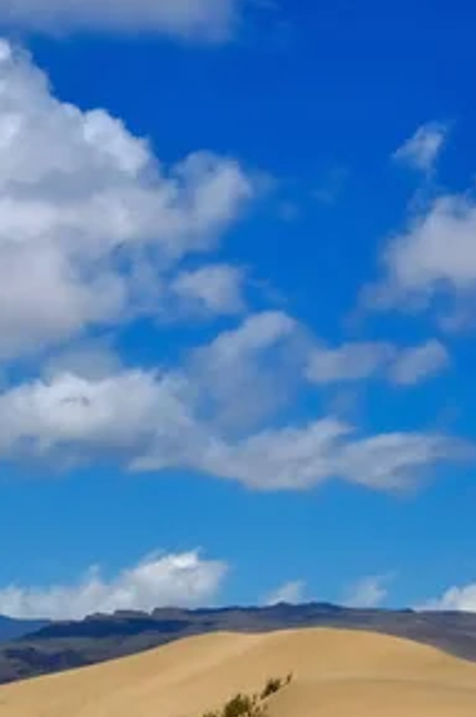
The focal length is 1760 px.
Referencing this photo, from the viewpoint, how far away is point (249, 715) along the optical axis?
122 ft

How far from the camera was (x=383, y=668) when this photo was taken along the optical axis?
152ft

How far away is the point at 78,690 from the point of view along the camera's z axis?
49.2 metres

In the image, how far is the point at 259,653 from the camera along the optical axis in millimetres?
47664

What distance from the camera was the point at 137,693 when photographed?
155ft

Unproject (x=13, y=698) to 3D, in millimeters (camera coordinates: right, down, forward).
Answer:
(-6361, 9649, 49705)

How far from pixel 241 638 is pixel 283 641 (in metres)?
3.47

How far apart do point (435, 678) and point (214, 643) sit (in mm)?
9278

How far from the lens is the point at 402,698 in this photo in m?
36.6

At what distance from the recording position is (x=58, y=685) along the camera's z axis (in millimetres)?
50395

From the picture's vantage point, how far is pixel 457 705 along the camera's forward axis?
117ft

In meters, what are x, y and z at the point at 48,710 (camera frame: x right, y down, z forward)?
(-5.13, 9.55, 47.42)

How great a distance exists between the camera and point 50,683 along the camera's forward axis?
5109 cm

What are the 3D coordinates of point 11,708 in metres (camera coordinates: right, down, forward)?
(-6.27, 9.69, 48.48)

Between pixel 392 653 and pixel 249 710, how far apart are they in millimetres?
11099
